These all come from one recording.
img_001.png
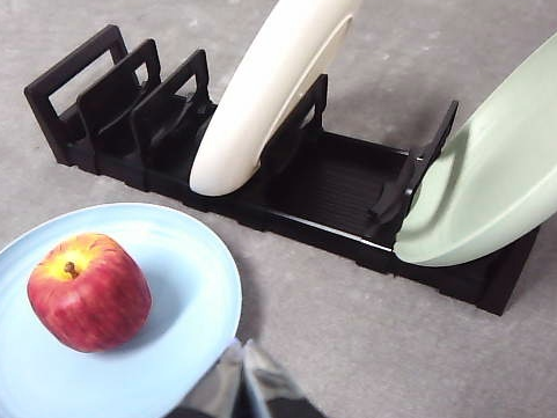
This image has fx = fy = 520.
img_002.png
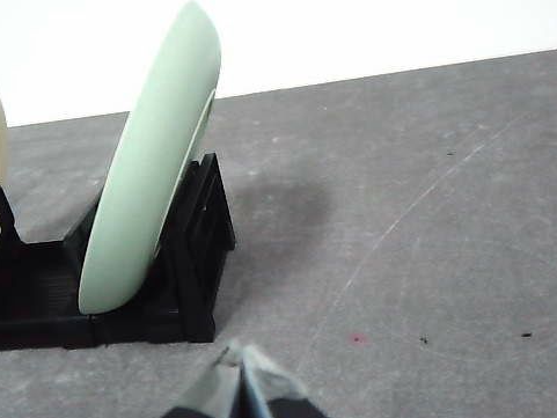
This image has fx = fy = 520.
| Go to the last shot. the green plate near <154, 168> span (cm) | 17.6 |
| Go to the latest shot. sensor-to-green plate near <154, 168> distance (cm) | 24.3 |
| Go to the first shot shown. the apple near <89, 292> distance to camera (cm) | 30.6 |
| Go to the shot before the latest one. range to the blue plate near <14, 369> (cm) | 35.1 |
